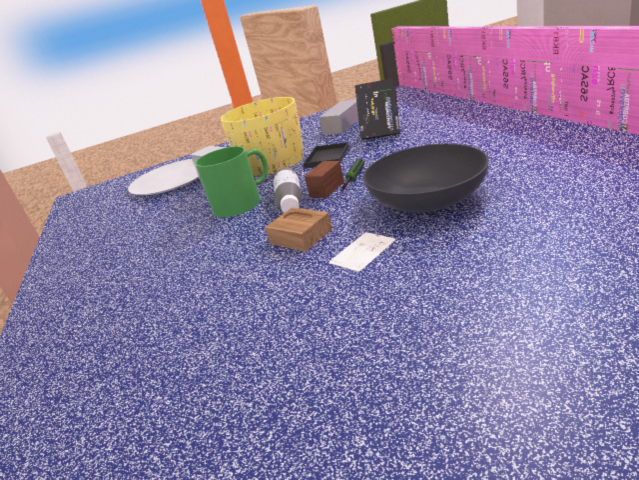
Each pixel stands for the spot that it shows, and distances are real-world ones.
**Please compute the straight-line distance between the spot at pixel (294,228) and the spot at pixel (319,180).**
6.2 inches

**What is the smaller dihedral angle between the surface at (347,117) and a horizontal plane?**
89 degrees

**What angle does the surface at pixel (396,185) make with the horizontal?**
33 degrees

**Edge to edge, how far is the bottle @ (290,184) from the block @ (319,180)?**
0.5 inches

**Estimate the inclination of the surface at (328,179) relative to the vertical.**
0 degrees

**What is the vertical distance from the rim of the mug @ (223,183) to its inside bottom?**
3.8 inches

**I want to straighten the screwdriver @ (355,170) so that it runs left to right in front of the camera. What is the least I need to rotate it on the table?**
70 degrees

